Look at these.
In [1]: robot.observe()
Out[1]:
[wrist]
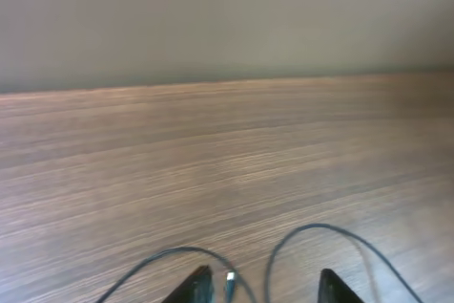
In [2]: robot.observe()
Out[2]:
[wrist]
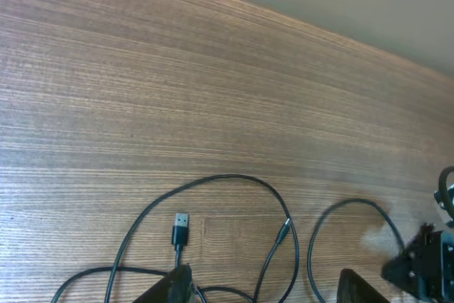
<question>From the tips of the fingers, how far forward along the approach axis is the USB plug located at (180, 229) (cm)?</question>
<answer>16.4 cm</answer>
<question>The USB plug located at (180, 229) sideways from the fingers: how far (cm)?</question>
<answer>8.2 cm to the left</answer>
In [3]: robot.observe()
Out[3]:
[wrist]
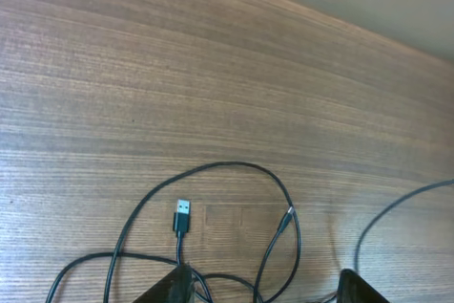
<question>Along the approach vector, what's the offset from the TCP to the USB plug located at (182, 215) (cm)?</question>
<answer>16.7 cm</answer>
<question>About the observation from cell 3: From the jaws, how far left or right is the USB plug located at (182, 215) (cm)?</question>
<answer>7.9 cm to the left</answer>
